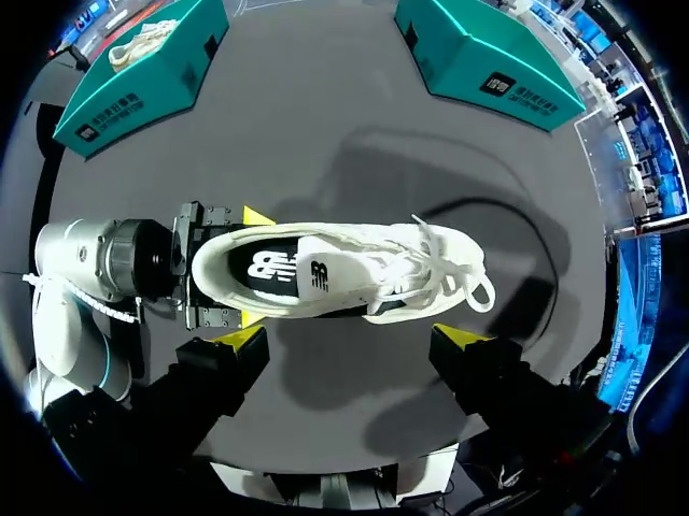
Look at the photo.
**Question:** Note to self: check how much farther the spot at 315,54 is from the camera than the shoe at 356,270. Tell me briefly.
**Answer:** 4.5 inches farther.

**Question:** What is the range offset of the spot at 490,317 behind the spot at 296,244? Tell me briefly.
**Answer:** Roughly 2.6 inches.

**Question:** How much distance separates the camera from the spot at 235,187? Tell me briefly.
**Answer:** Close to 10.2 inches.

**Question:** distance camera the spot at 333,412
Tell me briefly.
**Answer:** I'd estimate 9.6 inches.

**Question:** Could you estimate how far the spot at 186,98 is from the camera? Tell me briefly.
**Answer:** Somewhere near 9.3 inches.

**Question:** The spot at 416,191 from the shoe at 356,270, distance? Tell me briefly.
**Answer:** Approximately 6.3 inches.

